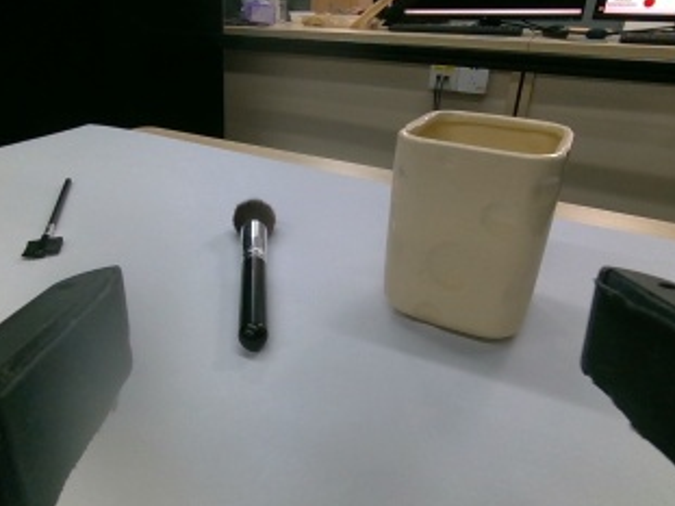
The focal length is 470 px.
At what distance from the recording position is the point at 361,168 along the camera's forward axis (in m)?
0.59

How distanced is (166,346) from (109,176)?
304 mm

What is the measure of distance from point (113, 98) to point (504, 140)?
1273 millimetres

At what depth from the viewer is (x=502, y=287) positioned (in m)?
0.25

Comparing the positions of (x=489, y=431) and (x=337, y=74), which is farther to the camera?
(x=337, y=74)

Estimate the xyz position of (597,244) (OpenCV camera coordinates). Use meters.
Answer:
(0.206, -0.007, 0.384)

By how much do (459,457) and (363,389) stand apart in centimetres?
5.3

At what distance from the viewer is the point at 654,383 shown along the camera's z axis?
0.07m

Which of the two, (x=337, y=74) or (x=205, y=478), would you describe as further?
(x=337, y=74)

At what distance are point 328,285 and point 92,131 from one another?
1.675 feet

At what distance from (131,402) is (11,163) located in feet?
1.43

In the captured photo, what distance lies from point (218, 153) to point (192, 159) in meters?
0.04

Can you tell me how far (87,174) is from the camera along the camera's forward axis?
49.2cm

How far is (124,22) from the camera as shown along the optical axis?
1255mm

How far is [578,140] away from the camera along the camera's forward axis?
1.41 meters

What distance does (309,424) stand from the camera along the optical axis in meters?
0.21

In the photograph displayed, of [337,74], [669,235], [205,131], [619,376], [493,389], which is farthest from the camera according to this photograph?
[337,74]

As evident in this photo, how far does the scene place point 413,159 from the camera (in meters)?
0.24

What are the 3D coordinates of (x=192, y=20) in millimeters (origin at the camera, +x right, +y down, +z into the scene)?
(-423, -675, 1339)

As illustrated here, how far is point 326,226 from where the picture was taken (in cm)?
39.7

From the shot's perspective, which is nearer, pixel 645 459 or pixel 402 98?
pixel 645 459

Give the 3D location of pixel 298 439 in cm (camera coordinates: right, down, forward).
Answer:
(-1.7, 8.1, 20.5)

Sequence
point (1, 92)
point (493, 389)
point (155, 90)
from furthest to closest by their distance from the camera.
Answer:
point (155, 90)
point (1, 92)
point (493, 389)
